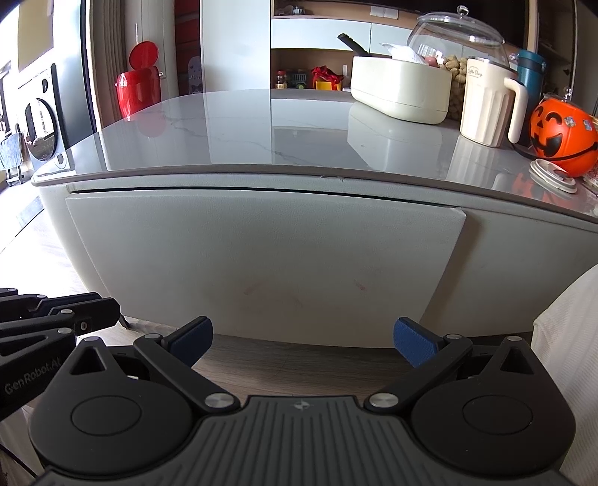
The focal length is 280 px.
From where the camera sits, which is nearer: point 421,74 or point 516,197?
point 516,197

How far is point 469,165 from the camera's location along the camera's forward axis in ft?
0.87

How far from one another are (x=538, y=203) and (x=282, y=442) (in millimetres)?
325

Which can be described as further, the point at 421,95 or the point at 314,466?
the point at 421,95

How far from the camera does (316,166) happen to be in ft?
0.75

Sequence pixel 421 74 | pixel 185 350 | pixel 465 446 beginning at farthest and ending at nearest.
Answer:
pixel 421 74 → pixel 185 350 → pixel 465 446

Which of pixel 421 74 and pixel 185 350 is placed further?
pixel 421 74

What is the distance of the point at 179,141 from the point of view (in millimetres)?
307

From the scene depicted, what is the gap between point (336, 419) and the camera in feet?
0.17

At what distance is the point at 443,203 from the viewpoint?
0.752ft

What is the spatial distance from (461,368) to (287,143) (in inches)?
10.50

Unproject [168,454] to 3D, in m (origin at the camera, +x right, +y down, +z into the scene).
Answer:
(-0.025, 0.037, 0.038)

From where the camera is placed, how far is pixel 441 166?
0.823 feet

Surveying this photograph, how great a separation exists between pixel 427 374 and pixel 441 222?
205mm

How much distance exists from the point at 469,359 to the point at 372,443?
0.05m

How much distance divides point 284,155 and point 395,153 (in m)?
0.12

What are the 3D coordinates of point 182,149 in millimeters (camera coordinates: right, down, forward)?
(-139, -125, 281)

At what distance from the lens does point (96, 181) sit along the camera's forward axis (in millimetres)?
251

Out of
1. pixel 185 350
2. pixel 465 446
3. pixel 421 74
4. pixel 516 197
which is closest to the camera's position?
pixel 465 446

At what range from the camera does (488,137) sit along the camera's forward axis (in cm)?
33.6

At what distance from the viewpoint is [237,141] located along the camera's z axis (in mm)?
288

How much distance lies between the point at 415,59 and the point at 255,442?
1.586 ft

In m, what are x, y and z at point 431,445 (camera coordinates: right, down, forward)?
(0.024, 0.036, 0.040)
